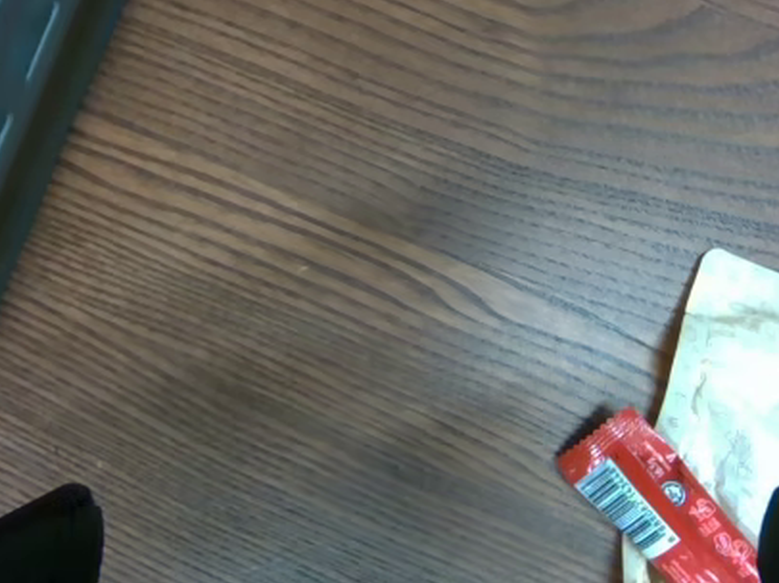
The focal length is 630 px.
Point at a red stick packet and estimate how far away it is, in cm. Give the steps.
Pixel: (622, 468)
Opposite edges: (651, 563), (713, 503)
Span in pixels = √((713 - 651)² + (563 - 503)²) = 86 px
Actual span ≈ 2.8 cm
Depth = focal length × actual span / span in pixels = 630 × 2.8 / 86 = 20.5 cm
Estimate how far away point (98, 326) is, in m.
0.227
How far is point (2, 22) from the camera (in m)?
0.164
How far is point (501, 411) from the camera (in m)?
0.221
